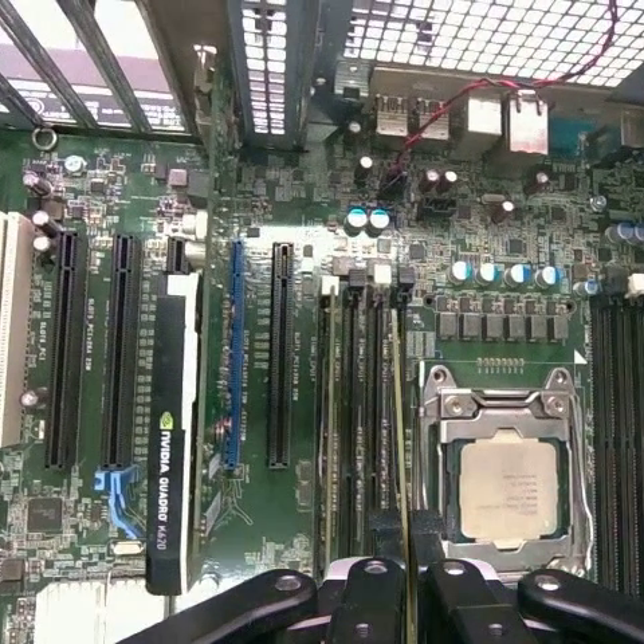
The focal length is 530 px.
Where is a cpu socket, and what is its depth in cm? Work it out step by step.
Location: (507, 470)
Endpoints: (416, 471), (584, 474)
Apparent size = √((584 − 416)² + (474 − 471)²) = 168 px
Real size ≈ 7.5 cm
Depth = focal length × real size ÷ apparent size = 530 × 7.5 ÷ 168 = 23.7 cm
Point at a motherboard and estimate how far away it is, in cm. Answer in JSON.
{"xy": [120, 201], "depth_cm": 21.4}
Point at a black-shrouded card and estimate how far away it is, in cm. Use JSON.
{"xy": [173, 430], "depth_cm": 14.4}
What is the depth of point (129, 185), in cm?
21.6
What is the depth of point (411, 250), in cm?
23.1
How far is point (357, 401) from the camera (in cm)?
22.1
